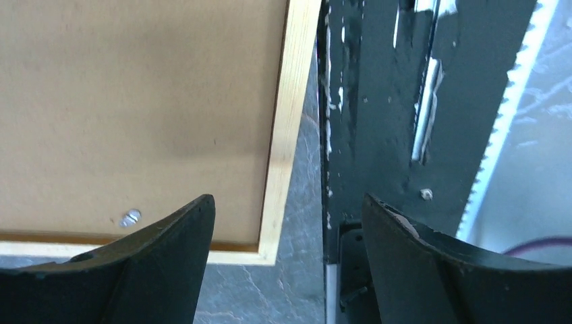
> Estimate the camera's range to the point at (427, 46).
167 mm.
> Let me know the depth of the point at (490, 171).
218 mm.
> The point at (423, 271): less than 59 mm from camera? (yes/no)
No.
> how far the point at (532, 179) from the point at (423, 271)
215 mm.
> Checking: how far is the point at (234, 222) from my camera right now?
222 mm.
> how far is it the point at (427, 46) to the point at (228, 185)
152 mm.
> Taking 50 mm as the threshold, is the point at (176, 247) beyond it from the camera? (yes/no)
Yes.
